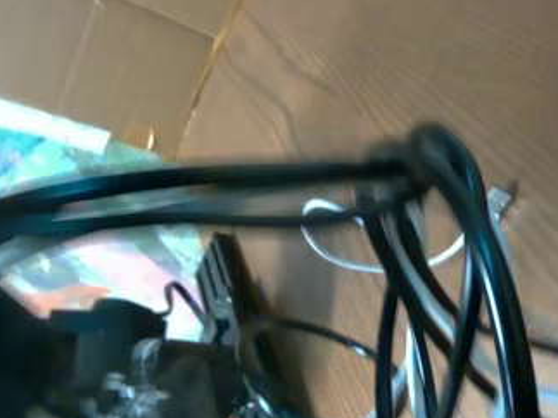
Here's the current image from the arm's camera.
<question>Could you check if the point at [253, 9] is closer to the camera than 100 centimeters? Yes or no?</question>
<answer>yes</answer>
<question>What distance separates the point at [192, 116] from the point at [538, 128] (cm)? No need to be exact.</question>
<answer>71 centimeters</answer>
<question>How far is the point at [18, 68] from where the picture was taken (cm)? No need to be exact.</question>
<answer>86 centimeters</answer>
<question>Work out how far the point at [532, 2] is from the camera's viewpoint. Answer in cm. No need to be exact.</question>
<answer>31 centimeters</answer>
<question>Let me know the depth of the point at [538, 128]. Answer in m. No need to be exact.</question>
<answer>0.28 meters</answer>
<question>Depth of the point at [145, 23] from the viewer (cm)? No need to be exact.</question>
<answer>86 centimeters</answer>
